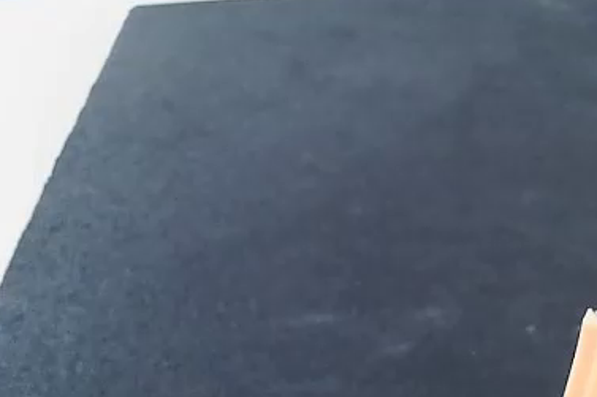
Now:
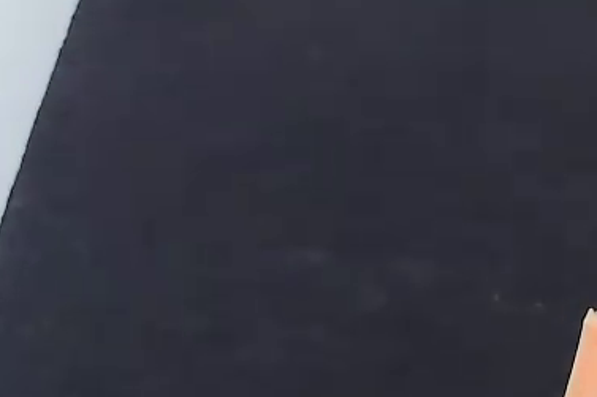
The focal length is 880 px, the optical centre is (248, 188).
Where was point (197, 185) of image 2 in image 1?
[190, 277]
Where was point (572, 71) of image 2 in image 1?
[582, 143]
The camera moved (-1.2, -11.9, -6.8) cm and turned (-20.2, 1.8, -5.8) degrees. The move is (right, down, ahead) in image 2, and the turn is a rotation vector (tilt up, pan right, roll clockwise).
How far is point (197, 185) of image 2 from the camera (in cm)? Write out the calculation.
In image 1: (190, 277)
Lens distortion: small
Without the rotation = (190, 277) rotated by (20.2, -1.8, 5.8) degrees = (167, -46)
Disparity in y = -46 - 185 = -231 px
Pixels from centre = -46 - 188 = -234 px
Depth = (focal length * move down - pixels from centre * move ahead) / disparity = (880 * (-11.9) - (-234) * (-6.8)) / (-231) = (-10472 - 1591.2) / (-231) = -12063.2 / (-231) = 52.2 cm
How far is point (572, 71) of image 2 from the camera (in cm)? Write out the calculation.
In image 1: (582, 143)
Lens distortion: too large to triangulate
Depth: about 60.6 cm
